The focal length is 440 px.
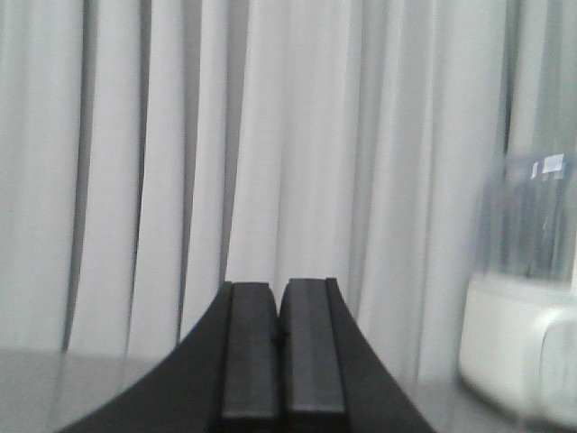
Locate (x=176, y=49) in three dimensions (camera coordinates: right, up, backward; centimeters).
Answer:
(-17.3, 25.1, -75.4)

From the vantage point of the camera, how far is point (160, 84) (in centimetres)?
75.2

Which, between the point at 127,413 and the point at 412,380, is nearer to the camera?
the point at 127,413

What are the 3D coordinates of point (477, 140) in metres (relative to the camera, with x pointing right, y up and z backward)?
(0.355, 0.103, -0.802)

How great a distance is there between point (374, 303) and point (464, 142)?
1.079ft

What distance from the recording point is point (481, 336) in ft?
2.337

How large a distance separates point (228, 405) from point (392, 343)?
78.0 cm

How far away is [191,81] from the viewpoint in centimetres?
77.4

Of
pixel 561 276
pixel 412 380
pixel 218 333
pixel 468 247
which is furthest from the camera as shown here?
pixel 468 247

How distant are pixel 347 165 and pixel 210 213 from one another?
0.254 metres

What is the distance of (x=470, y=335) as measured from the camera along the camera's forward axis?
74.9 centimetres

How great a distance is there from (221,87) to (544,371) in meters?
0.646

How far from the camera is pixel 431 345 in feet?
2.606

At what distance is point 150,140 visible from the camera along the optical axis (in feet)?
2.462

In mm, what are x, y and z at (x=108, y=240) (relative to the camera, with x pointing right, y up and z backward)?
(-284, -71, -746)

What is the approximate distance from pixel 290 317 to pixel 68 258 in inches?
29.71

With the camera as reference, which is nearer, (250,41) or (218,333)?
(218,333)

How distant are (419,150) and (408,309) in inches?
11.44

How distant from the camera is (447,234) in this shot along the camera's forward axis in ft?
2.625

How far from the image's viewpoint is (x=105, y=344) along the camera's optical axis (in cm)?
73.0

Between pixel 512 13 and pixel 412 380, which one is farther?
pixel 512 13

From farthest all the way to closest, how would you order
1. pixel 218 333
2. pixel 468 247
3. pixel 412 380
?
pixel 468 247 → pixel 412 380 → pixel 218 333

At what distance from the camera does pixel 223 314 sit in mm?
94
